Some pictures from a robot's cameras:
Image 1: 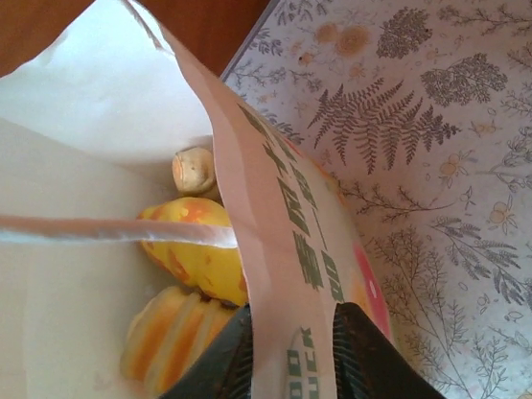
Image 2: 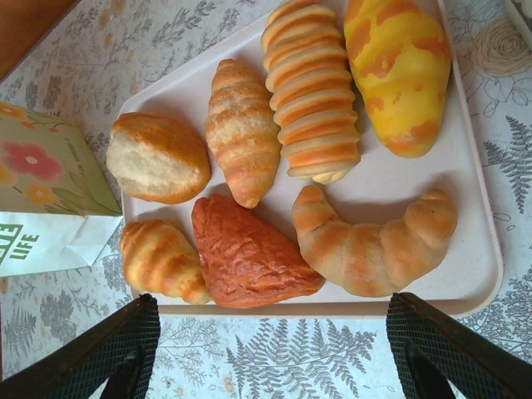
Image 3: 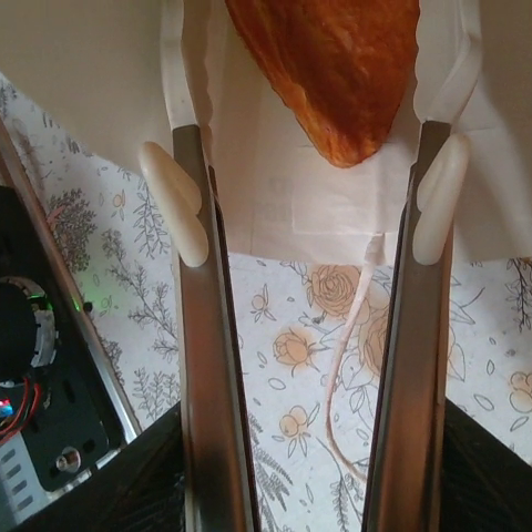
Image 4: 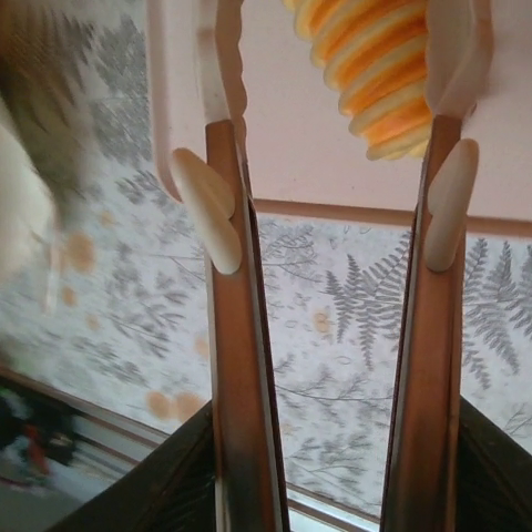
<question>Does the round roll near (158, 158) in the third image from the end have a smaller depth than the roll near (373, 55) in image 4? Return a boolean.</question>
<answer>false</answer>
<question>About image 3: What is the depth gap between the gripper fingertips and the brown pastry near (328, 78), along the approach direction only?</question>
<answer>9.8 centimetres</answer>
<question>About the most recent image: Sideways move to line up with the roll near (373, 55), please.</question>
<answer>right: 2.0 centimetres</answer>
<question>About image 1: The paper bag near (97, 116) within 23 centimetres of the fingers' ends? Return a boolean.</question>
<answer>true</answer>
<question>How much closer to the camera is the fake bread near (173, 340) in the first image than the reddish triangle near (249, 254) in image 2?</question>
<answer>4.6 centimetres</answer>
